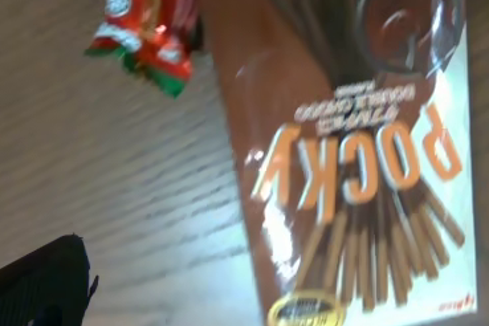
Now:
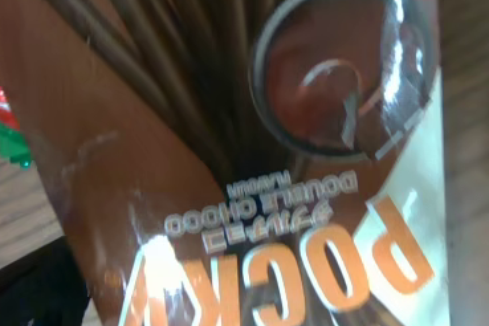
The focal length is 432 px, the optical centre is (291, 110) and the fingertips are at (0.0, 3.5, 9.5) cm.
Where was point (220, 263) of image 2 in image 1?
[327, 143]
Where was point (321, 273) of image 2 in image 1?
[389, 157]
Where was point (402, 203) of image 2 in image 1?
[442, 110]
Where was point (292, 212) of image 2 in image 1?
[373, 110]
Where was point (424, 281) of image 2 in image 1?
[456, 172]
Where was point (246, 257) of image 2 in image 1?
[343, 140]
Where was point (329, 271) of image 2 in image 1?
[394, 156]
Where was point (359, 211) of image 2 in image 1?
[415, 114]
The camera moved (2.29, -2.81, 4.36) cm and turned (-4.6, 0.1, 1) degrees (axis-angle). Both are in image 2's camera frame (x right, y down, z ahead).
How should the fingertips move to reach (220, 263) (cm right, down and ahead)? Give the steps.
Match in image 1: (327, 143)
Lens distortion: small
Without the rotation = (327, 143) rotated by (4.6, -0.1, -1) degrees = (326, 108)
Disparity in y = 108 - 263 = -155 px
Pixels from centre = 108 - 110 = -2 px
Depth = (focal length * move down - pixels from centre * move ahead) / disparity = (432 * (-2.81) - (-2) * 4.36) / (-155) = (-1213.92 - (-8.72)) / (-155) = -1205.2 / (-155) = 7.8 cm
Right of the camera = (x - centre x) * depth / focal length = (220 - 291) * 7.8 / 432 = -1.3 cm
Down from the camera = (y - centre y) * depth / focal length = (263 - 110) * 7.8 / 432 = 2.8 cm
From the fingertips = (right, down, depth) - fingertips = (-1.3, 2.8, 7.8) - (0.0, 3.5, 9.5) = (-1.3, -0.7, -1.7) cm
Would the fingertips close on that exact spot? maybe
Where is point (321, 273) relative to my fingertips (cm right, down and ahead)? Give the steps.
Match in image 1: (389, 157)
Lens distortion: small
Without the rotation = (389, 157) rotated by (4.6, -0.1, -1) degrees = (388, 120)
Disparity in y = 120 - 273 = -153 px
Pixels from centre = 120 - 110 = 10 px
Depth = (focal length * move down - pixels from centre * move ahead) / disparity = (432 * (-2.81) - 10 * 4.36) / (-153) = (-1213.92 - 43.6) / (-153) = -1257.52 / (-153) = 8.2 cm
Right of the camera = (x - centre x) * depth / focal length = (321 - 291) * 8.2 / 432 = 0.6 cm
Down from the camera = (y - centre y) * depth / focal length = (273 - 110) * 8.2 / 432 = 3.1 cm
From the fingertips = (right, down, depth) - fingertips = (0.6, 3.1, 8.2) - (0.0, 3.5, 9.5) = (0.6, -0.4, -1.3) cm
Would the fingertips close on that exact spot? yes
